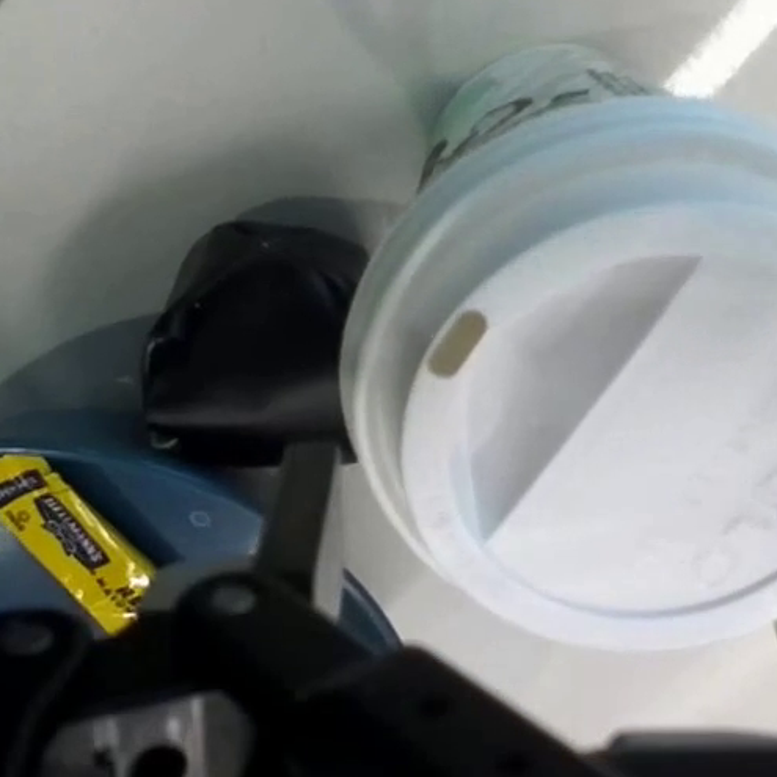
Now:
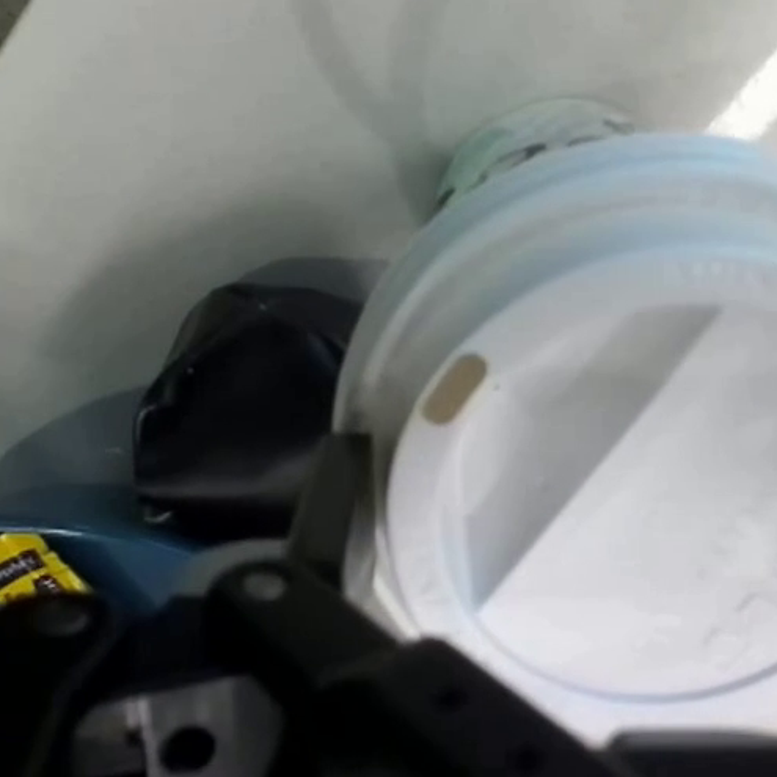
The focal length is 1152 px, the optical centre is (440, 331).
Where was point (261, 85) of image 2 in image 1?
[265, 28]
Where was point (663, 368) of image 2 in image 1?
[656, 323]
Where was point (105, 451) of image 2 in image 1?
[113, 380]
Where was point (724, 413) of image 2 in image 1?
[710, 366]
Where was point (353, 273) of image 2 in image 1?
[354, 213]
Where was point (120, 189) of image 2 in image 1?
[125, 125]
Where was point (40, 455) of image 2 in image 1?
[41, 380]
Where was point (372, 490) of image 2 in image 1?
moved
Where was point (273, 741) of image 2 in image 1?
on the gripper
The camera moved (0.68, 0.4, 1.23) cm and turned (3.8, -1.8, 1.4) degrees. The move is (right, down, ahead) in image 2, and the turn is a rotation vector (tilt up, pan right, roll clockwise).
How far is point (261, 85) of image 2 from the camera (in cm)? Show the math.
Match in image 1: (265, 28)
Lens distortion: small
With the camera's turn undone = (265, 28) rotated by (-3.8, 1.8, -1.4) degrees = (298, 113)
Shift in x = 298 - 261 = 37 px
Pixels from centre = 298 - 440 = -142 px
Depth = (focal length * move right - pixels from centre * move ahead) / shift = (1152 * 0.68 - (-142) * 1.23) / 37 = (783.36 - (-174.66)) / 37 = 958.02 / 37 = 25.9 cm
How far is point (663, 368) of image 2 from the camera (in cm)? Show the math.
Match in image 1: (656, 323)
Lens distortion: small
With the camera's turn undone = (656, 323) rotated by (-3.8, 1.8, -1.4) degrees = (695, 394)
Shift in x = 695 - 663 = 32 px
Pixels from centre = 695 - 440 = 255 px
Depth = (focal length * move right - pixels from centre * move ahead) / shift = (1152 * 0.68 - 255 * 1.23) / 32 = (783.36 - 313.65) / 32 = 469.71 / 32 = 14.7 cm
